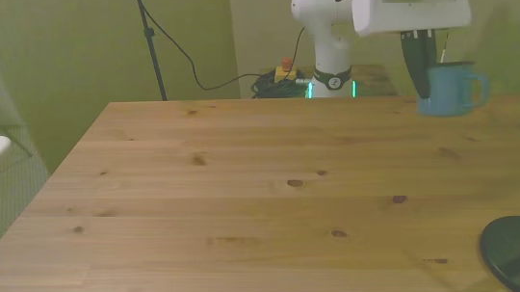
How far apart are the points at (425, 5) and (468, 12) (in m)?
0.086
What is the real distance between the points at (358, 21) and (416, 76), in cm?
12.3
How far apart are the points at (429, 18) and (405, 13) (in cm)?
4.4
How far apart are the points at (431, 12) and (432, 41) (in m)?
0.043
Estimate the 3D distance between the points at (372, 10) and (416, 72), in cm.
12.1
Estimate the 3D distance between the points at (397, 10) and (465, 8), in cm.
13.2
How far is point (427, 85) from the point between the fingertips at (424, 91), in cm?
1.4
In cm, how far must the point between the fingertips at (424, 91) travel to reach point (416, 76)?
2.6
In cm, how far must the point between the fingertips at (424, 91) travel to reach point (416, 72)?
3.1
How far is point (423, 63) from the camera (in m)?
0.559
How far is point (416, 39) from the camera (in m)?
0.556
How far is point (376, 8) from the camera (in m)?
0.522
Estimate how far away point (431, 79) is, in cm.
56.5
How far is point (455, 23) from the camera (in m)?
0.580
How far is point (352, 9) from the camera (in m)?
0.545
